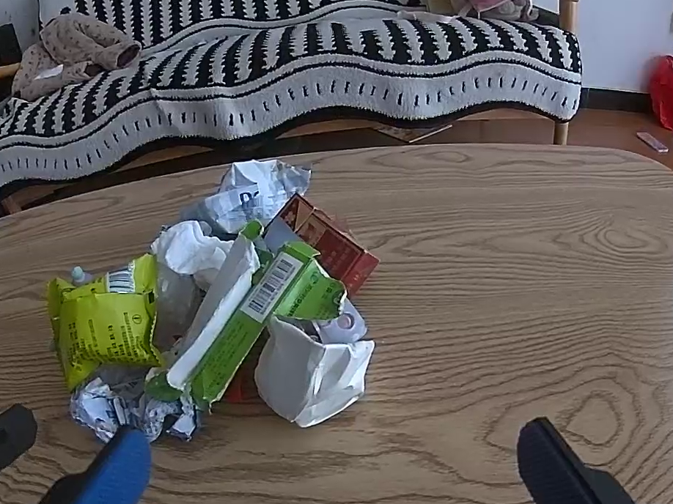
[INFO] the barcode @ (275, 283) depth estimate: 24 centimetres
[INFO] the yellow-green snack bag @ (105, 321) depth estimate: 24 centimetres
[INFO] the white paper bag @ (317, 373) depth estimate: 22 centimetres
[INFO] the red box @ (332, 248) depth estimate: 31 centimetres
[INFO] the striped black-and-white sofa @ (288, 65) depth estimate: 88 centimetres
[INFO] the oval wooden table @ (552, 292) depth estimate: 32 centimetres
